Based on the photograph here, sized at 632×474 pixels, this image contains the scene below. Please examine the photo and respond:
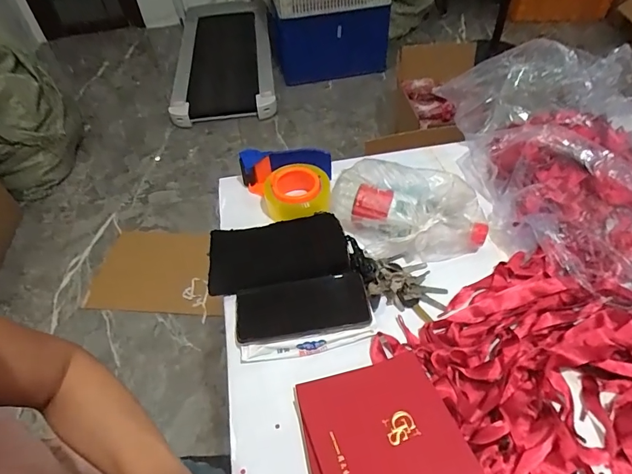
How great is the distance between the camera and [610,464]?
1.375 ft

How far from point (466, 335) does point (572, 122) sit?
357 mm

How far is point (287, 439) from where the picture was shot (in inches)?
18.01

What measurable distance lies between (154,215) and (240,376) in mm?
1460

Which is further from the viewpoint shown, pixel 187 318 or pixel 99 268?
pixel 99 268

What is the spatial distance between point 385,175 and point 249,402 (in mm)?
359

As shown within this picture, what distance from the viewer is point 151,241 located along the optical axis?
68.75 inches

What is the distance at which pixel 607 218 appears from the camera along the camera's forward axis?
0.610 metres

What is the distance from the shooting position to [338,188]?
0.615 metres

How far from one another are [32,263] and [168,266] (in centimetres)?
54.9

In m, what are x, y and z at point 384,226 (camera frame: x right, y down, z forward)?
(0.097, -0.015, 0.596)

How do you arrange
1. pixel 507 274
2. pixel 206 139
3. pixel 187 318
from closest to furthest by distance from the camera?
pixel 507 274
pixel 187 318
pixel 206 139

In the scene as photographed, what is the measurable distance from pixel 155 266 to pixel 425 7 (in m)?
1.901

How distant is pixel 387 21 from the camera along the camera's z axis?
2099mm

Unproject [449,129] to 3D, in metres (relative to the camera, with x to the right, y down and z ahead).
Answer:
(0.458, -0.368, 1.442)

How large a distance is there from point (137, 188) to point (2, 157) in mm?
597

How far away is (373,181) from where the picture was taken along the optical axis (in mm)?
625

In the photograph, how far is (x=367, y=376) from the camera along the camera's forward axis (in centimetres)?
46.6

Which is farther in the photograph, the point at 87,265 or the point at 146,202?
the point at 146,202

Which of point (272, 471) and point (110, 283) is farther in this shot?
point (110, 283)

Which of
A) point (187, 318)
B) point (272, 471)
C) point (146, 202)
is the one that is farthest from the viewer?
point (146, 202)

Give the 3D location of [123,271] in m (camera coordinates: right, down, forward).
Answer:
(-0.776, 0.138, 1.691)

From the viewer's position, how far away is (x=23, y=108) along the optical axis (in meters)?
1.936
